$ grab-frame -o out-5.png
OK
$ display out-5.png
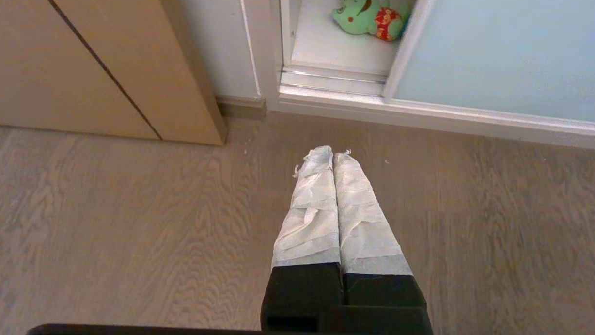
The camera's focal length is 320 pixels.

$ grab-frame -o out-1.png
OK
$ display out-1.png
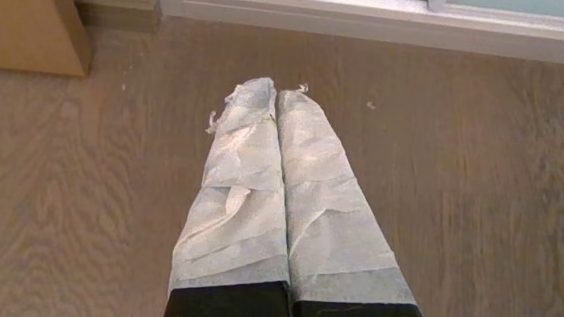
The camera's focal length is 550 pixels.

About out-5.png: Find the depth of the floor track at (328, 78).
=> 0.843 metres
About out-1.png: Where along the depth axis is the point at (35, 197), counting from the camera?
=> 0.728 metres
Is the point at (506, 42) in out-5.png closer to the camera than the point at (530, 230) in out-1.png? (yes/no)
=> yes
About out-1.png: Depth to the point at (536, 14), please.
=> 0.832 metres
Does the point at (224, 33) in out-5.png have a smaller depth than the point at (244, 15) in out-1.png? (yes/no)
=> yes
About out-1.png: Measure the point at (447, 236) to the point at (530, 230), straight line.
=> 0.118 metres
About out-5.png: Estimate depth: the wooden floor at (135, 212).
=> 0.760 metres
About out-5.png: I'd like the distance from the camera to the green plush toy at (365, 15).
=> 0.828 metres
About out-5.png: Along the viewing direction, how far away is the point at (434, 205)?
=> 0.776 metres
